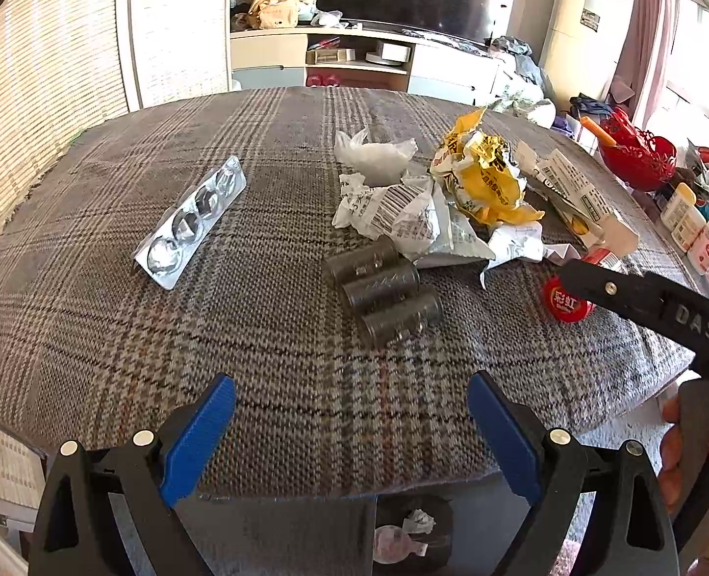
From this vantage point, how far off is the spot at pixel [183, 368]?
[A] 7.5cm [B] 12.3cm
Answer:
B
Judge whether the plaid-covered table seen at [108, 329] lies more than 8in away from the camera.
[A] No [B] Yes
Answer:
A
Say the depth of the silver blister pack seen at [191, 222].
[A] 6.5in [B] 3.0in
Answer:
A
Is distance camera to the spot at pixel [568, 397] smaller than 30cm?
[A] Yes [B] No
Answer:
A
